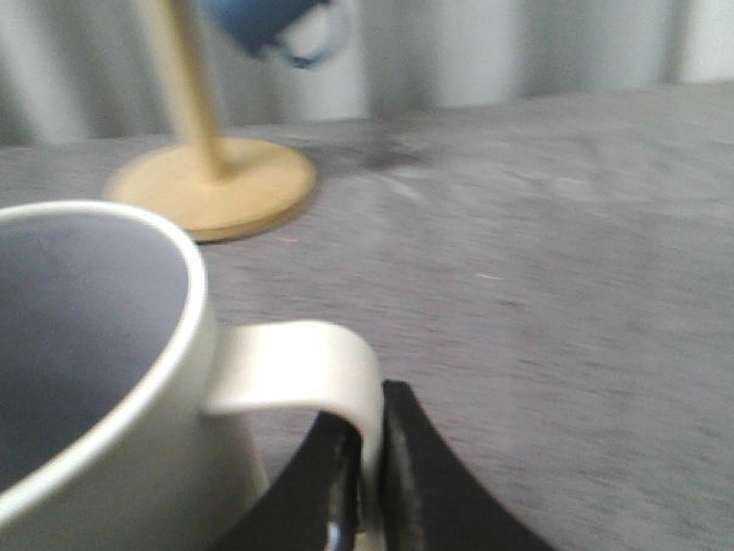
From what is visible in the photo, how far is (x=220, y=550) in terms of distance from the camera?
2.60 inches

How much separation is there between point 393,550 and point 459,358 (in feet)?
0.560

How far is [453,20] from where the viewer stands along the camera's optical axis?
0.511 metres

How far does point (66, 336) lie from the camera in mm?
127

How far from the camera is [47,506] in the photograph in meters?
0.068

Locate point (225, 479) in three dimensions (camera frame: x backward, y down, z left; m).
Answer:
(-0.103, 0.035, 0.024)

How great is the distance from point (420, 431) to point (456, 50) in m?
0.491

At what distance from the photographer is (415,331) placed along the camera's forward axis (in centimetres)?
27.1

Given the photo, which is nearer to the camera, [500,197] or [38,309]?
[38,309]

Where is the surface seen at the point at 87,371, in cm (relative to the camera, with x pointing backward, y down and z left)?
(-13.1, 2.1, 6.1)

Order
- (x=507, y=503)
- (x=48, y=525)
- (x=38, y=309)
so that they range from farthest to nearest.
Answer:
(x=507, y=503)
(x=38, y=309)
(x=48, y=525)

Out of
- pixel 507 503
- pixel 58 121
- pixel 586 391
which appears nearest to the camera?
pixel 507 503

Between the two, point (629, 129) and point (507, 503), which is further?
point (629, 129)

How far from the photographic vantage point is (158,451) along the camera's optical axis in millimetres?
82

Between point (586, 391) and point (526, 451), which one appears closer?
point (526, 451)

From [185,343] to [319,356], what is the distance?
0.023m

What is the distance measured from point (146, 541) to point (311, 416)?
0.148m

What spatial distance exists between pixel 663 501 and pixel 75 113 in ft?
1.729

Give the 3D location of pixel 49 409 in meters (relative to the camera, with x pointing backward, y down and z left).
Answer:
(-0.132, 0.029, 0.069)

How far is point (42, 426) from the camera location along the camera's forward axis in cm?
13.3

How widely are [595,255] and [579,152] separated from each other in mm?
131

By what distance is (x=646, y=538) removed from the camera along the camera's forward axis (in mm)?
185

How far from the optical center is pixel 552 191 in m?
0.373
